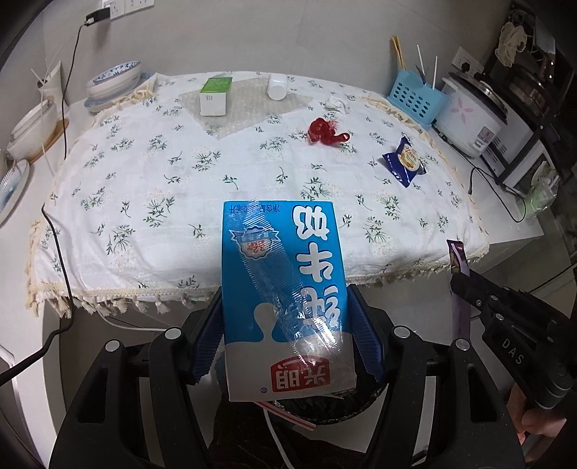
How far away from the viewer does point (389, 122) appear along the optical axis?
45.8 centimetres

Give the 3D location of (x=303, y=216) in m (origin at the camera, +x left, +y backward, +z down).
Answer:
(-0.009, -0.122, -0.012)

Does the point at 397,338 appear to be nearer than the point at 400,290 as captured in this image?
Yes

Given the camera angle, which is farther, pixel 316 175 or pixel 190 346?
pixel 316 175

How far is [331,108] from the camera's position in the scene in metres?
0.428

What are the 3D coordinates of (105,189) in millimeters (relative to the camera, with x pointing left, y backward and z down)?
(256, -233, -67)

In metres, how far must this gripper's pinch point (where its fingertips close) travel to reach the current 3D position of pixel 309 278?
0.028

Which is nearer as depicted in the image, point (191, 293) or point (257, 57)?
point (191, 293)

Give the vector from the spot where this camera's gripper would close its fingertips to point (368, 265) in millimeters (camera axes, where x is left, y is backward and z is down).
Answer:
(-101, -129, 0)

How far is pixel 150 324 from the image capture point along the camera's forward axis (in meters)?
0.533

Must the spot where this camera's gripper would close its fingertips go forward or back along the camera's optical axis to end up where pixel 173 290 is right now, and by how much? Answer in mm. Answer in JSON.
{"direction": "forward", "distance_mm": 87}

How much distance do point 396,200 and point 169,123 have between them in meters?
0.404

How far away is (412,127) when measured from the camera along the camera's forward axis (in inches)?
18.71

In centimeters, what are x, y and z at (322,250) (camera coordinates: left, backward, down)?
(-1.9, -11.6, 0.7)

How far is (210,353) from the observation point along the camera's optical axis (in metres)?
0.082

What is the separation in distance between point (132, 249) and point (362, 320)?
233 millimetres

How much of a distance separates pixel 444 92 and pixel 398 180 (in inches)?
18.48

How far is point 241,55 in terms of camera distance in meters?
0.429

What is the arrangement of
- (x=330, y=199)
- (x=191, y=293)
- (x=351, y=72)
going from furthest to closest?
1. (x=351, y=72)
2. (x=330, y=199)
3. (x=191, y=293)

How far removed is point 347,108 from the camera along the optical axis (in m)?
0.437

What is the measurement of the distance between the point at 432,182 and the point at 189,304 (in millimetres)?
468

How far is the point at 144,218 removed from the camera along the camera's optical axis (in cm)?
22.5

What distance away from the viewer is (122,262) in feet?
0.633

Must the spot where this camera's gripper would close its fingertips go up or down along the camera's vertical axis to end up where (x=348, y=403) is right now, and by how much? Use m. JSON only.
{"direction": "down", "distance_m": 0.319}

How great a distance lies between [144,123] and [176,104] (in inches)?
3.29

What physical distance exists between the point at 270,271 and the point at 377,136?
1.367 ft

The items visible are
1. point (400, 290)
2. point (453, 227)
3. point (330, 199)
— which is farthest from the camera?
point (400, 290)
